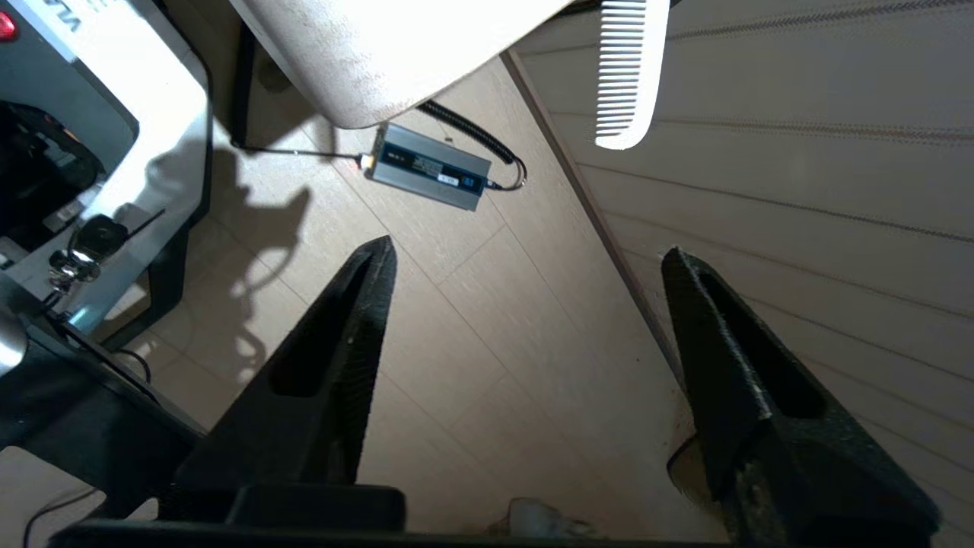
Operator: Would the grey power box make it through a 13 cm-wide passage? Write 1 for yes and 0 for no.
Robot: 1
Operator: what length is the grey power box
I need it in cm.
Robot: 22.6
